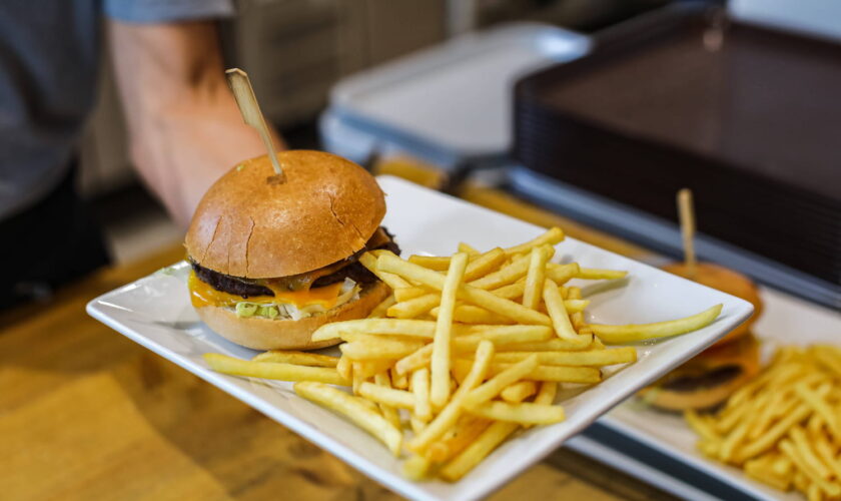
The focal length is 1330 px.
Q: Quick question, how long is the golden fry at column 464, row 292?
[A] 0.019 m
[B] 0.042 m
[C] 0.091 m
[D] 0.200 m
A: C
Q: Does a 0.02 m opening suffice to grasp the wooden skewer at column 253, row 116 across its width?
[A] Yes
[B] No
A: A
Q: From the image, estimate how long the toasted bun at column 284, row 216 really is.
[A] 0.452 m
[B] 0.281 m
[C] 0.108 m
[D] 0.174 m
A: C
Q: How broad is the golden fry at column 464, row 292?
A: 0.008 m
Q: From the image, estimate how long the beef patty at column 323, row 281 really is.
[A] 0.111 m
[B] 0.239 m
A: A
